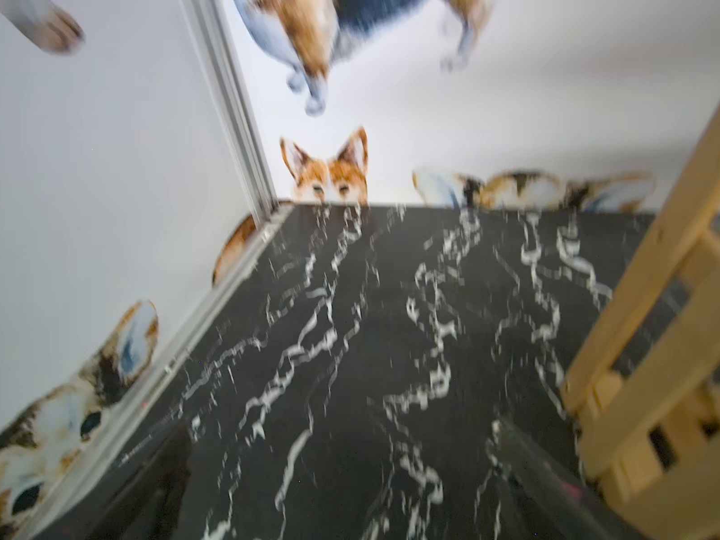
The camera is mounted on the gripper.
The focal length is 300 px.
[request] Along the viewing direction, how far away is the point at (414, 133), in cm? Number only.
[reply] 42
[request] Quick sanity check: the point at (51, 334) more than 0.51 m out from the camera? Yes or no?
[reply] No
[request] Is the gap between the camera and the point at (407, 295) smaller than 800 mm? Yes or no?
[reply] Yes
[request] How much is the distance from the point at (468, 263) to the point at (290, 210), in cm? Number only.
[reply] 29
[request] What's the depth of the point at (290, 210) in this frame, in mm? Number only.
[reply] 497
